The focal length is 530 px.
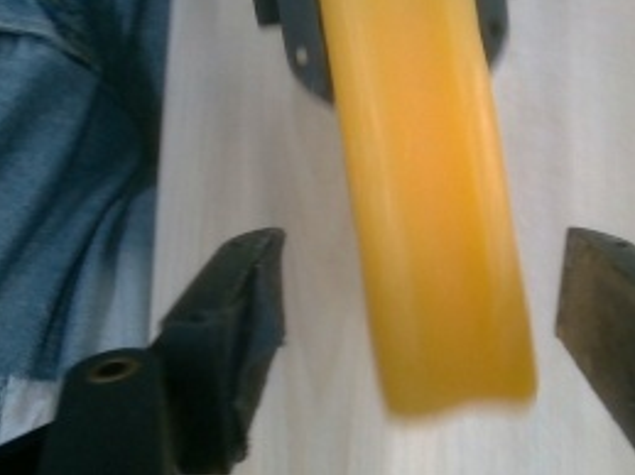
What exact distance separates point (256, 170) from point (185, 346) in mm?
138

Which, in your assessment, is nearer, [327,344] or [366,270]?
[366,270]

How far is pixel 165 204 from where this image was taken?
0.677 ft

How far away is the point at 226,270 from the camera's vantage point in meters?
0.089

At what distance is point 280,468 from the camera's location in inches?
7.77

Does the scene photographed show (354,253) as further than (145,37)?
No

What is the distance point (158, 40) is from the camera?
0.928 ft

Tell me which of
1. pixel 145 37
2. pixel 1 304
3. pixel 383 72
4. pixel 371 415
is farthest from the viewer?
pixel 145 37

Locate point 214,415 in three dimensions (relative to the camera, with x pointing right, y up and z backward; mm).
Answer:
(-14, -24, -75)

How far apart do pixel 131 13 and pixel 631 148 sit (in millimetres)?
247

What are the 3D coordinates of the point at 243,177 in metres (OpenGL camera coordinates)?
(-0.027, 0.023, -0.205)

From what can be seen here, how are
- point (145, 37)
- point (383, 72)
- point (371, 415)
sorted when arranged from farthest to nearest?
point (145, 37), point (371, 415), point (383, 72)

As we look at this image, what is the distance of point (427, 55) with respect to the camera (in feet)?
0.348

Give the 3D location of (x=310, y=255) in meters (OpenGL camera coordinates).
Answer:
(-0.002, -0.007, -0.202)

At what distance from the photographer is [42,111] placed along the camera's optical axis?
0.255 metres

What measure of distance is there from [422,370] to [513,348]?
0.065ft

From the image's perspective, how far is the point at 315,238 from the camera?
0.663ft

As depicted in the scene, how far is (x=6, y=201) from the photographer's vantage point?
0.811ft

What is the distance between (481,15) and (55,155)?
8.46 inches

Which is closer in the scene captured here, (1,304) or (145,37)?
(1,304)

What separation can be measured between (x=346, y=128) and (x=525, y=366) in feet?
0.198

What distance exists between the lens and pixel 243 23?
0.209 metres
